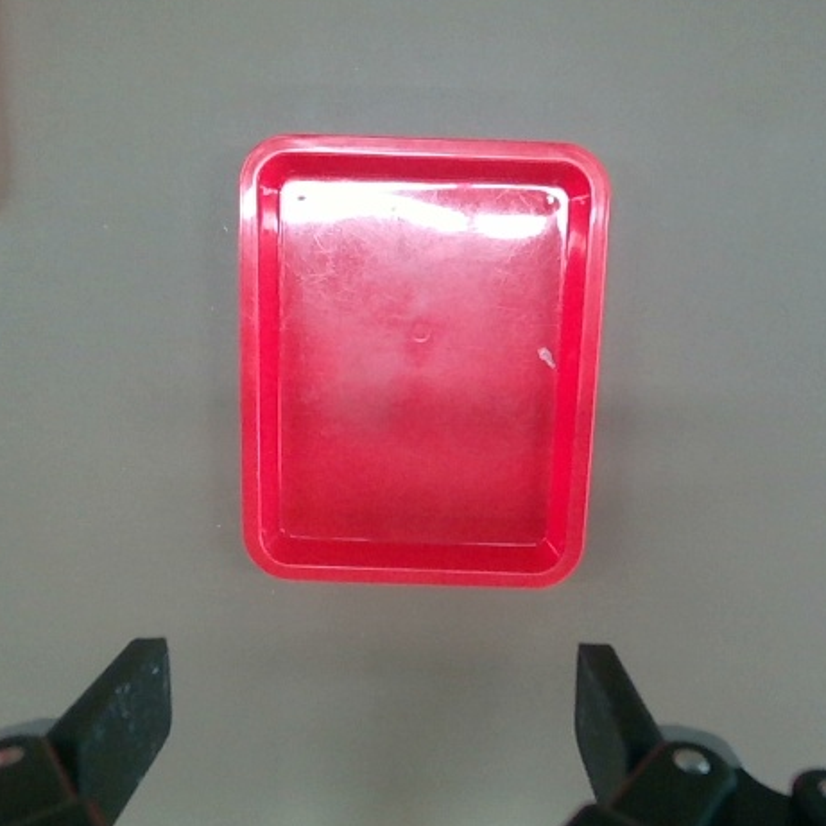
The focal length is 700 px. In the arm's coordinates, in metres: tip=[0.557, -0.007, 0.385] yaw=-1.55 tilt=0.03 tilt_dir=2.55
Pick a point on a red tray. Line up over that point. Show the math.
Red tray: pixel (421, 386)
Going straight down, the gripper lands at: (416, 411)
Gap right in the picture ≈ 0.004 m
Gap up in the picture ≈ 0.020 m
Picture right, in the arm's axes = (cos(yaw), sin(yaw)) = (cos(-1.55), sin(-1.55)) = (0.021, -1.000)
Picture up, in the arm's axes = (-sin(yaw), cos(yaw)) = (1.000, 0.021)
Move = gap right × picture right + gap up × picture up = 0.004 × (0.021, -1.000) + 0.020 × (1.000, 0.021) = (0.020, -0.004) m
Target = tip + move = (0.557, -0.007) + (0.020, -0.004) = (0.577, -0.011) m
Length of the move = √(0.020² + (-0.004)²) = 0.02040 m
Lined up before moving (within 0.02 m)? 0.02040 ≥ 0.02, so no
